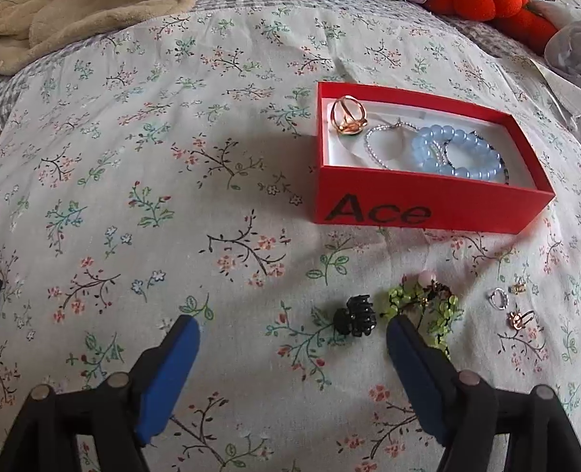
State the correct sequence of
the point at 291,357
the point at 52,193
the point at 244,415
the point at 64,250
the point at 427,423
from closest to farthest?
the point at 427,423 < the point at 244,415 < the point at 291,357 < the point at 64,250 < the point at 52,193

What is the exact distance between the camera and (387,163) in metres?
0.188

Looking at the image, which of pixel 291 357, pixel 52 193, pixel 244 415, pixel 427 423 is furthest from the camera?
pixel 52 193

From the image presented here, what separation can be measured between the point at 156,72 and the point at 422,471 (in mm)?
494

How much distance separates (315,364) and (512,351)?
0.138 metres

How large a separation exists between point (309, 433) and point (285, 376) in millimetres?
35

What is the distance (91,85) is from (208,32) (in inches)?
7.65

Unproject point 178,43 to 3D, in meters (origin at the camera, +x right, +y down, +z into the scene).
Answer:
(-0.157, -0.273, 0.331)

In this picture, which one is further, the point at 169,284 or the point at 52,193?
the point at 52,193

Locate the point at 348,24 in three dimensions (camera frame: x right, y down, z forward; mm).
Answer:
(84, -311, 348)

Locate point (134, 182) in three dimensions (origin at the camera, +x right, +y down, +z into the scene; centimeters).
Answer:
(-12.7, -4.4, 21.4)

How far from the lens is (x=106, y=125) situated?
25.1 centimetres

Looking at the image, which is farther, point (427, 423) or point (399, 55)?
point (399, 55)

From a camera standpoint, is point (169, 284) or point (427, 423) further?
point (169, 284)

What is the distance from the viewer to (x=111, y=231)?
18.9 cm

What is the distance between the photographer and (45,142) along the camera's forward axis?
0.245 meters

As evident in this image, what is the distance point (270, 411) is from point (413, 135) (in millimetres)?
208

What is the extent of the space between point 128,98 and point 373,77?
297 millimetres

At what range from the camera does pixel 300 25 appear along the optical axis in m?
0.343

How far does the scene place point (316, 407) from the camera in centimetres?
13.7

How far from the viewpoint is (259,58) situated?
13.28 inches

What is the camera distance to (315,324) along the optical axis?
16.4 centimetres

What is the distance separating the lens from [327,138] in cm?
18.6
